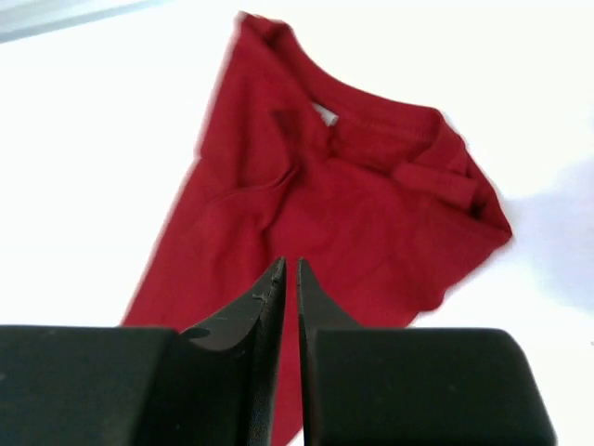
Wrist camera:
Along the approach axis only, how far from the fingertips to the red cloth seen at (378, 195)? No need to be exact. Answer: Moving straight along its axis, the tool tip reaches the level of the red cloth seen at (378, 195) after 0.12 m.
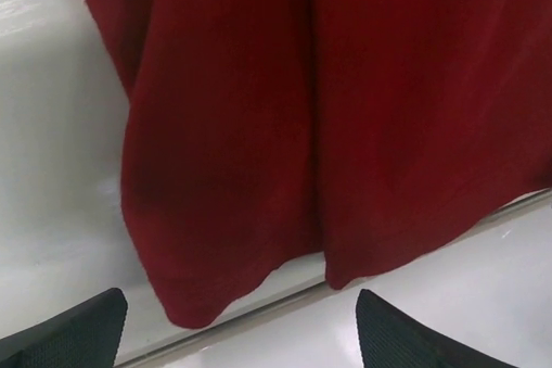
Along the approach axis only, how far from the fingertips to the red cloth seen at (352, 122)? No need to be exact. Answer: Moving straight along its axis, the tool tip reaches the level of the red cloth seen at (352, 122) after 0.04 m.
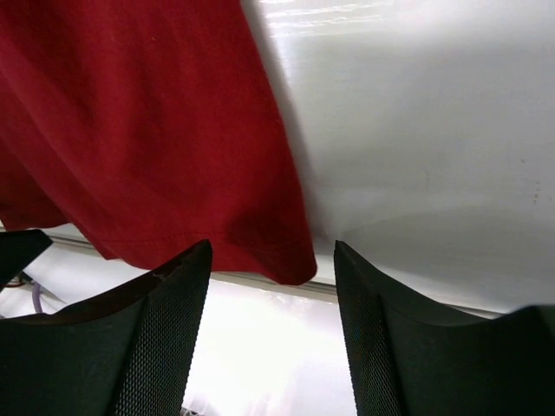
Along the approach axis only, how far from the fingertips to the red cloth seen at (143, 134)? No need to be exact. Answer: Moving straight along its axis, the tool tip reaches the level of the red cloth seen at (143, 134) after 0.02 m.
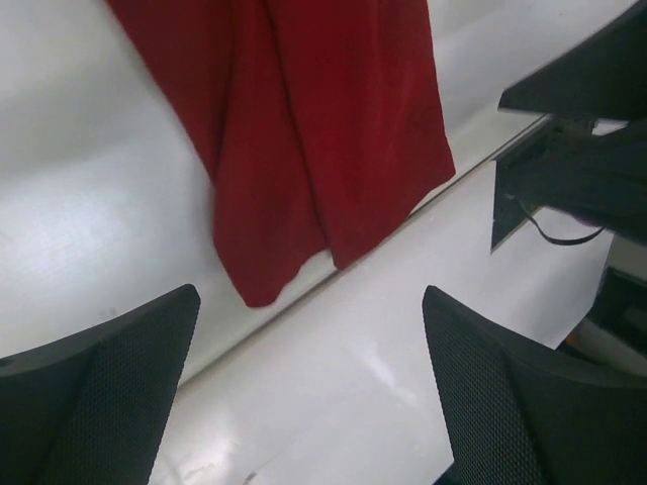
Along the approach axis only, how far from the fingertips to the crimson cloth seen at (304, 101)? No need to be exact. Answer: Moving straight along its axis, the tool tip reaches the level of the crimson cloth seen at (304, 101) after 0.13 m.
